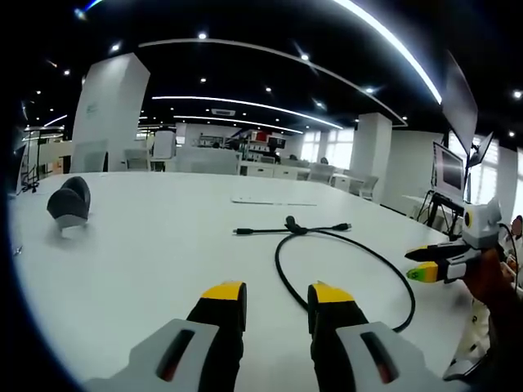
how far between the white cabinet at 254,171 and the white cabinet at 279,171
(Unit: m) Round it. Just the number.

0.39

